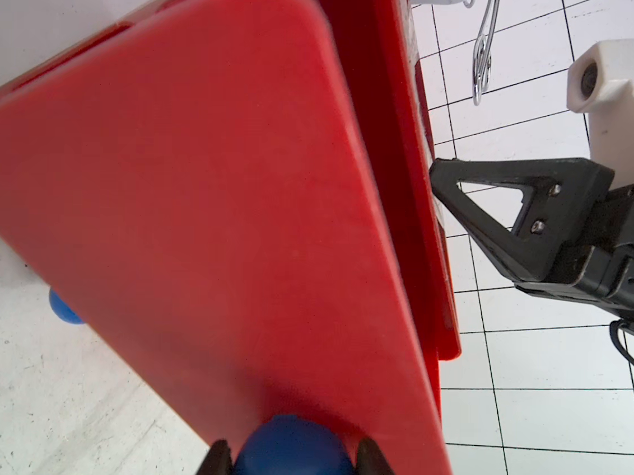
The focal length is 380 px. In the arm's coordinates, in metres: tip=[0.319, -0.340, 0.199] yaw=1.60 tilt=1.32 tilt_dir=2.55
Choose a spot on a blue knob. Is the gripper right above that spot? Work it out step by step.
Blue knob: pixel (293, 473)
Spot straight below the gripper: (281, 454)
Offset right in the image ≈ -0.010 m (measured parallel to the ground, though from here the point appears right of the landing spot)
Offset up in the image ≈ -0.003 m
Image right, in the arm's axes = (cos(yaw), sin(yaw)) = (cos(1.60), sin(1.60)) = (-0.029, 1.000)
Image up, in the arm's axes = (-sin(yaw), cos(yaw)) = (-1.000, -0.029)
Move = offset right * image right + offset up * image up = -0.010 * (-0.029, 1.000) + (-0.003) * (-1.000, -0.029) = (0.003, -0.010) m
Goal = tip + move = (0.319, -0.340) + (0.003, -0.010) = (0.322, -0.350) m
Length of the move = sqrt(0.003^2 + (-0.010)^2) = 0.010 m
Lined up (within 0.02 m)? 0.010 < 0.02, so yes
